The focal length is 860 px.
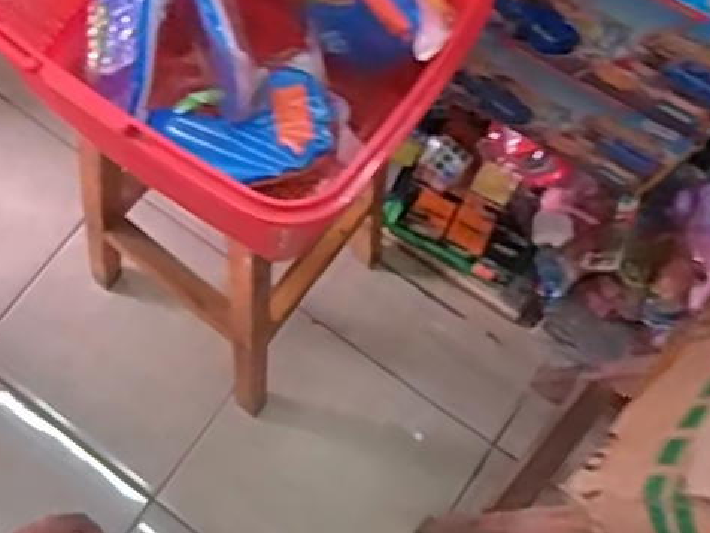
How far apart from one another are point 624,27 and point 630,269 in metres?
0.651

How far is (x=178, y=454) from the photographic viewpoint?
1.366 metres

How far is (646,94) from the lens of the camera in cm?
81.4

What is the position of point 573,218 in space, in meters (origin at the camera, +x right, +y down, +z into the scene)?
(0.312, -0.070, 1.292)

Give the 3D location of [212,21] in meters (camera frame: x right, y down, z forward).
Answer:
(-0.123, -0.209, 0.719)

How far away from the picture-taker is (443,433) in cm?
145.3

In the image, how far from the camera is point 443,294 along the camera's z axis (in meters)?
1.461

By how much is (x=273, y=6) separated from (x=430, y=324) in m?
0.734

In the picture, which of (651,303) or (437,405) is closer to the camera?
(651,303)

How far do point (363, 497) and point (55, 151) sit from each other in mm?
790

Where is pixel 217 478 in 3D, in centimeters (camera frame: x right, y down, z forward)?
(-23.6, 35.7, 144.0)

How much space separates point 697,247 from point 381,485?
0.616 m

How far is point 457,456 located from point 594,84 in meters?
0.768

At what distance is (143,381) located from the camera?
135.7 centimetres

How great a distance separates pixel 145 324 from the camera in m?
1.373

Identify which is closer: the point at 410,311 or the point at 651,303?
the point at 651,303

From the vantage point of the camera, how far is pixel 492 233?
1.318 meters

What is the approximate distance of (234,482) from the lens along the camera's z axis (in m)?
1.445

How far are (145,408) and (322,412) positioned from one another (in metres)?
0.307

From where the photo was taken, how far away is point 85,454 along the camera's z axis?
4.374 ft
